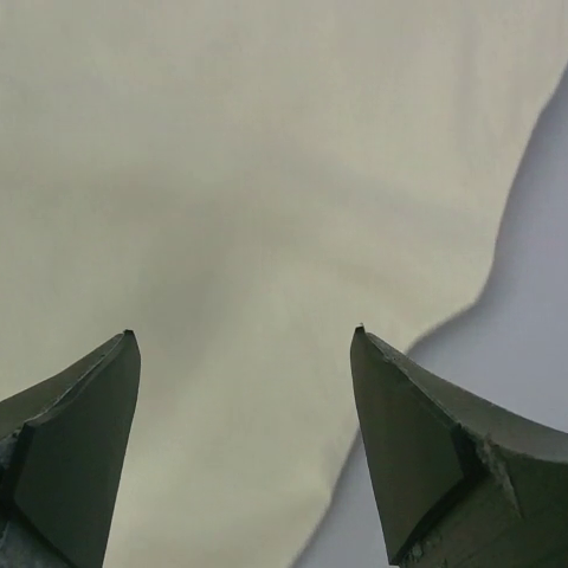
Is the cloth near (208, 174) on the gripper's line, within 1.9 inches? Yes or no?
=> Yes
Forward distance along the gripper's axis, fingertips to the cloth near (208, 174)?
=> The cloth near (208, 174) is 117 millimetres ahead.
